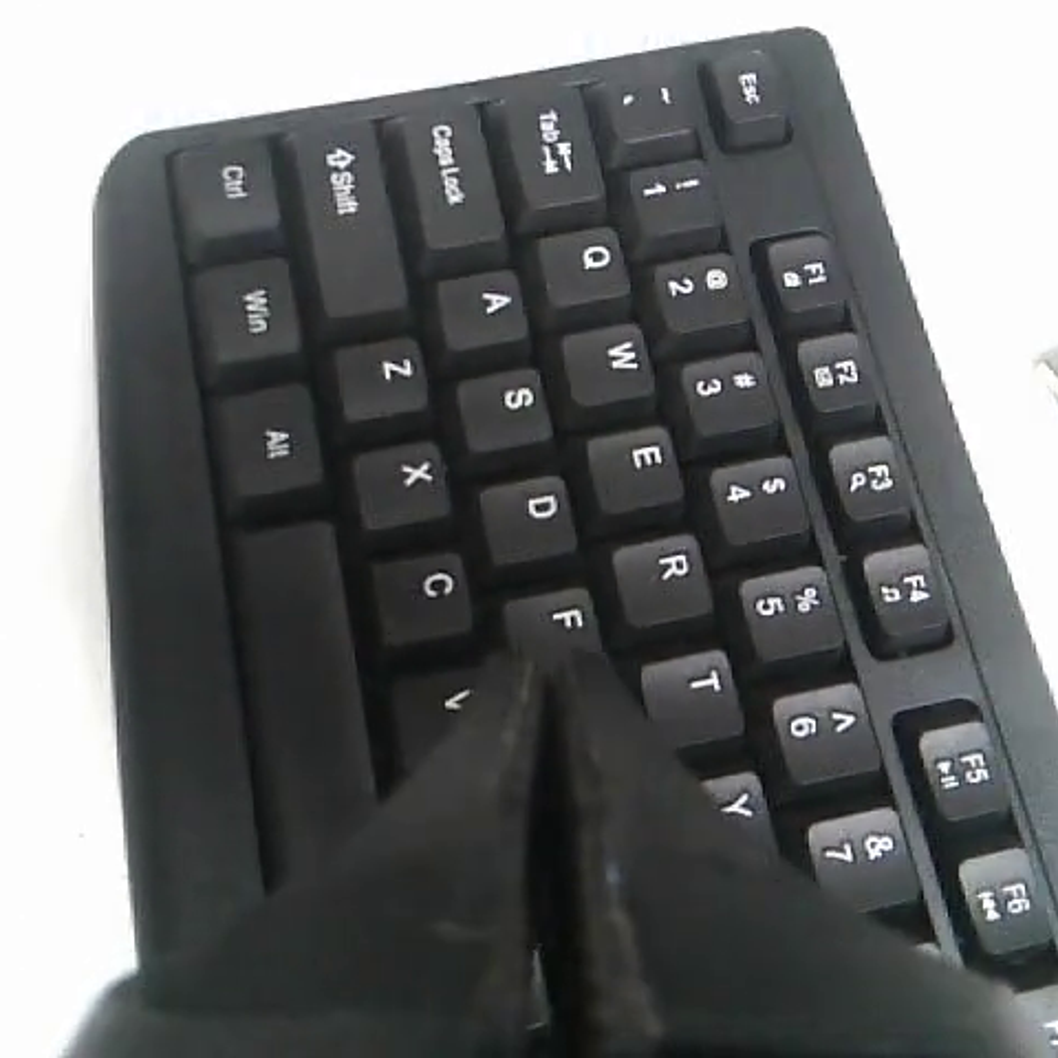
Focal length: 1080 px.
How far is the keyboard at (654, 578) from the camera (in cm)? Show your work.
Actual size ≈ 14.5 cm
Edges: (113, 636), (992, 542)
Size in the image = √((992 - 113)² + (636 - 542)²) = 884 px
Depth = focal length × actual size / size in the image = 1080 × 14.5 / 884 = 17.7 cm
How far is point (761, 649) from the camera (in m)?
0.171
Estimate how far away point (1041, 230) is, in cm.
22.4
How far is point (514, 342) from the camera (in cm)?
18.5
